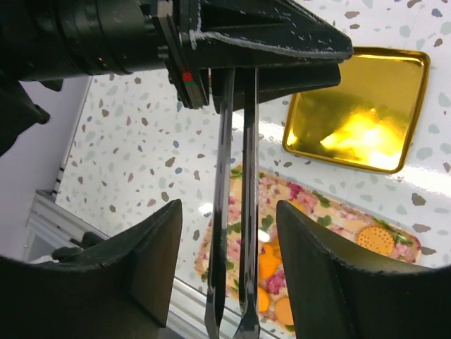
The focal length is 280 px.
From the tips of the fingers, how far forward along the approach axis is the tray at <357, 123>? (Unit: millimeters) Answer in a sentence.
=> In the gripper's forward direction, the gap from the tips to the tray at <357, 123> measures 241 millimeters.
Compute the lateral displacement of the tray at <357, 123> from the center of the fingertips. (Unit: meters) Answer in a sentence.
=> To line the gripper up with the tray at <357, 123>, it needs to move 0.191 meters right.
